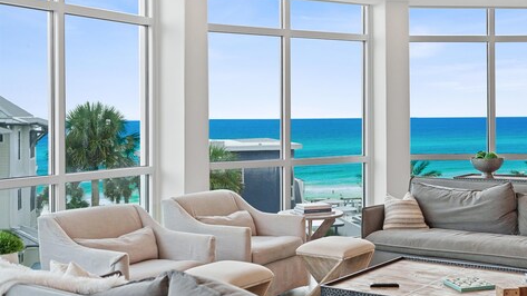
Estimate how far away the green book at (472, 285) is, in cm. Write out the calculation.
Endpoints: (443, 284), (494, 284)
Physical size ≈ 27.3 cm
Apparent size = 494 - 443 = 51 px
Focal length ≈ 670 px
Distance from the camera = focal length · physical size / apparent size = 670 · 27.3 / 51 = 358.6 cm
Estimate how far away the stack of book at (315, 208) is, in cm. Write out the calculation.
Endpoints: (293, 209), (332, 207)
Physical size ≈ 32.4 cm
Apparent size = √((332 - 293)² + (209 - 207)²) = 39 px
Distance from the camera = focal length · physical size / apparent size = 670 · 32.4 / 39 = 556.6 cm
